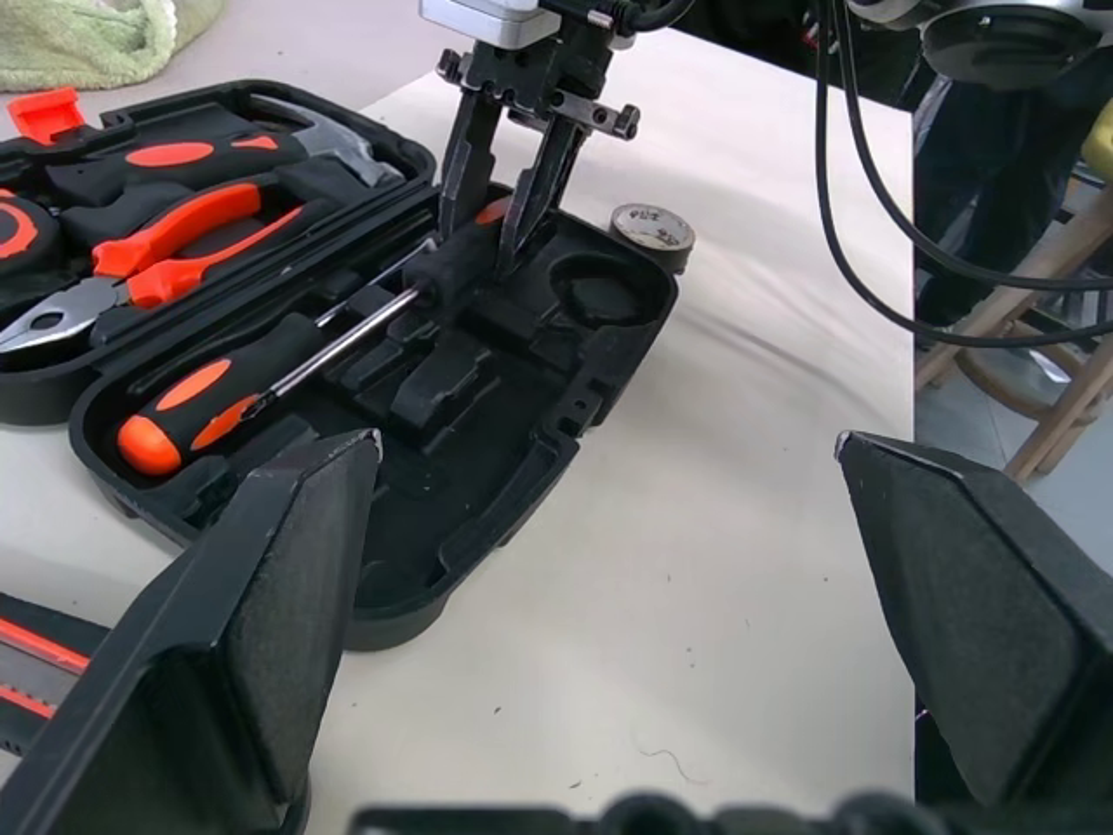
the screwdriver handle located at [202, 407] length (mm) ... 79
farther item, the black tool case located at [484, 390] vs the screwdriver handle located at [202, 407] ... black tool case
